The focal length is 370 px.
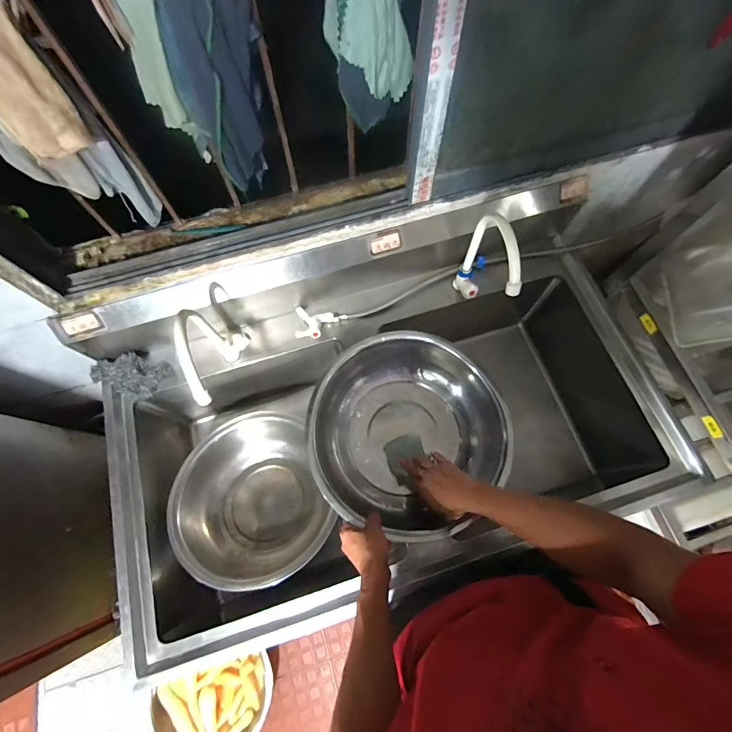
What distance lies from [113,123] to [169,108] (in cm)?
11.5

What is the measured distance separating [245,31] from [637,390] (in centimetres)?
98.7

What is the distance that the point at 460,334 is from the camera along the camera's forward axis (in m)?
1.214

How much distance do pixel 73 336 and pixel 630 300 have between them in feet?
3.999

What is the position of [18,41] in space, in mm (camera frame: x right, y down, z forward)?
(-433, -405, 462)

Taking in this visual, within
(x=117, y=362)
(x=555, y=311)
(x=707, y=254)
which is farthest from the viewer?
(x=555, y=311)

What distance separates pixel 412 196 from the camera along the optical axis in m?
0.763

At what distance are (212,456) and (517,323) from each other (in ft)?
3.119

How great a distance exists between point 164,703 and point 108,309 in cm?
131.4

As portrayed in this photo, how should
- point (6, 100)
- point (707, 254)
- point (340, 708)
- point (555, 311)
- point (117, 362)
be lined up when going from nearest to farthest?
point (340, 708), point (6, 100), point (707, 254), point (117, 362), point (555, 311)

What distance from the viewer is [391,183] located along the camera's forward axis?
0.840 m

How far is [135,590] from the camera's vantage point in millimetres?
718

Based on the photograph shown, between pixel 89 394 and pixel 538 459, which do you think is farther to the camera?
pixel 538 459

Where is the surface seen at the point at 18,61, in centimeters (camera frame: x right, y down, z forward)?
(-43.6, -38.3, 46.6)

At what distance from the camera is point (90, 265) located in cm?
79.8

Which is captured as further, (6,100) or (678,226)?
(678,226)

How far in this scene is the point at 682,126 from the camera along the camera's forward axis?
812mm

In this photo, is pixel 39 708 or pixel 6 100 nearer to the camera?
pixel 6 100

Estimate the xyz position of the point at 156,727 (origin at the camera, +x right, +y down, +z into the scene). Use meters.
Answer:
(-0.675, 1.168, 1.197)

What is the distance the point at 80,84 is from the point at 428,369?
2.436 ft

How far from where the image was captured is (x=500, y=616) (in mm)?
416

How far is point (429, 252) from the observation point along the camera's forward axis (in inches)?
38.23

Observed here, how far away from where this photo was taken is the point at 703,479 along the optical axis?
77.3cm
